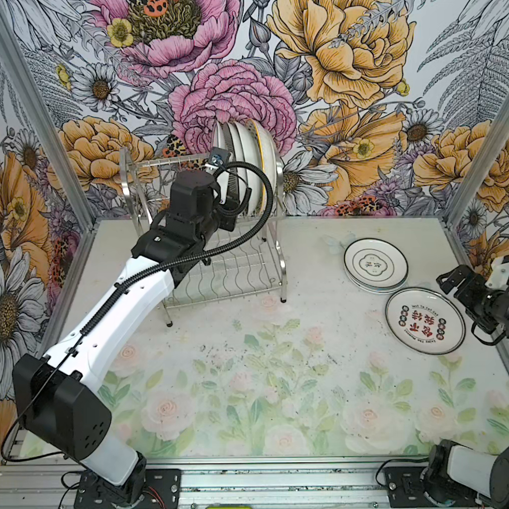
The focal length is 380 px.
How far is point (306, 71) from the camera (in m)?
0.92
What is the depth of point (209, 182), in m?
0.57
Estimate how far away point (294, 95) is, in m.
0.97
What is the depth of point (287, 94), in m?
0.96
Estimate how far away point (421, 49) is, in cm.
88.5
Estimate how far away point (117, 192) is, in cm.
119.6
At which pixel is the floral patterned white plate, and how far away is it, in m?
(418, 316), 1.008 m
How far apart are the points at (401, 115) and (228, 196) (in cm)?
60.7
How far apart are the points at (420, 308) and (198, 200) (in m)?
0.73
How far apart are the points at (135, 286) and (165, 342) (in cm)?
49.4
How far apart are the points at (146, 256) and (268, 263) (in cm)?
55.6
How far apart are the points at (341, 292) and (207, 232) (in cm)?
57.3
